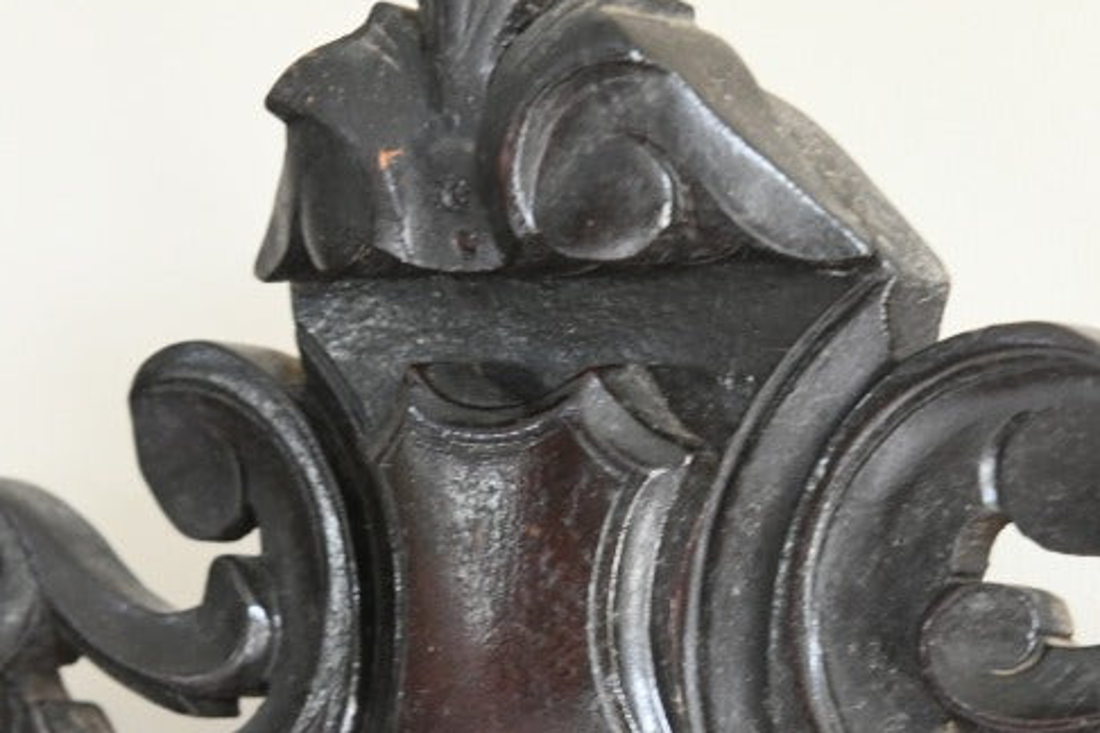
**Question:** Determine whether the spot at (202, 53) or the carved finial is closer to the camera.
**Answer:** the carved finial

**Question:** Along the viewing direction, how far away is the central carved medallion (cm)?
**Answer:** approximately 83.2 cm

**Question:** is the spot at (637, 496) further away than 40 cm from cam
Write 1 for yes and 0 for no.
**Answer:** 1

